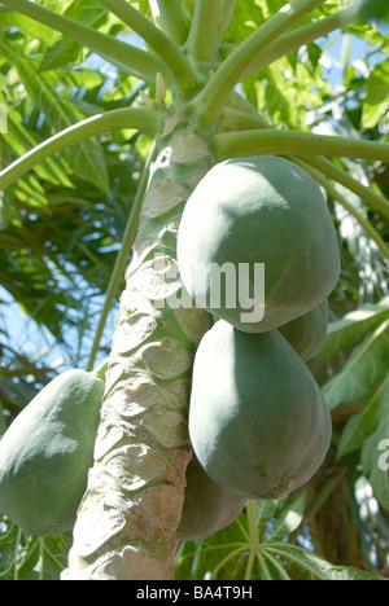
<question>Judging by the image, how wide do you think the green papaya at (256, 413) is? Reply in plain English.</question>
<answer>Width-wise, the green papaya at (256, 413) comes in at 0.135 m.</answer>
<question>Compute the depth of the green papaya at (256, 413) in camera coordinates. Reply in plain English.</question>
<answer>Relative to the camera, the green papaya at (256, 413) sits at a depth of 1.031 m.</answer>
